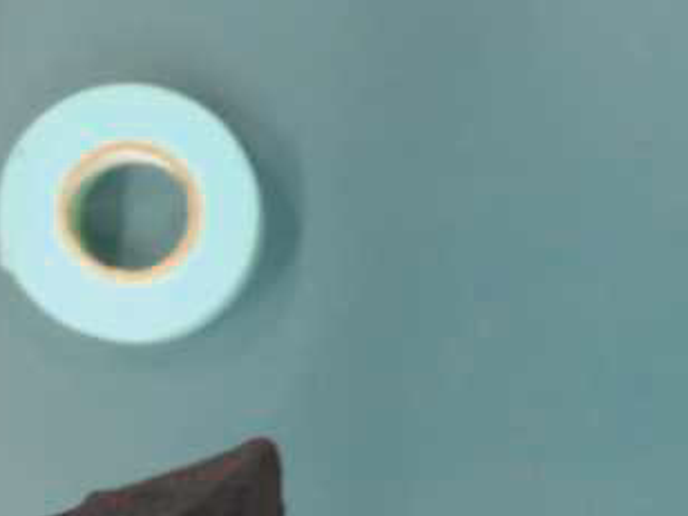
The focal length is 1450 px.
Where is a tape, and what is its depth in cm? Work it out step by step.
Pixel: (103, 128)
Endpoints: (129, 86), (129, 342)
Size in the image = 342 − 86 = 256 px
Real size ≈ 5.4 cm
Depth = focal length × real size / size in the image = 1450 × 5.4 / 256 = 30.6 cm
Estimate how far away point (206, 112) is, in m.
0.304
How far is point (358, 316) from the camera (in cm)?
31.5
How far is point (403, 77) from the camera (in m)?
0.316
